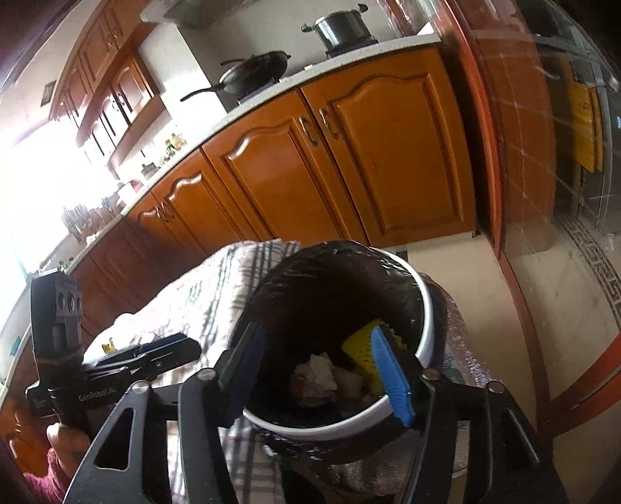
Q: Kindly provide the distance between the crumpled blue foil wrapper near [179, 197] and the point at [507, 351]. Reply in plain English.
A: I can't spot any crumpled blue foil wrapper.
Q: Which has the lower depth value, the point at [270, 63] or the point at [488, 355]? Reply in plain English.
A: The point at [488, 355] is the nearer one.
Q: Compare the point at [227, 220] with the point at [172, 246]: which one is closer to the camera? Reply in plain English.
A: Closer: the point at [227, 220]
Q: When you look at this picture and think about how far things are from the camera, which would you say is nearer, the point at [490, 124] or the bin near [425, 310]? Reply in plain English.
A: Pretty sure it's the bin near [425, 310].
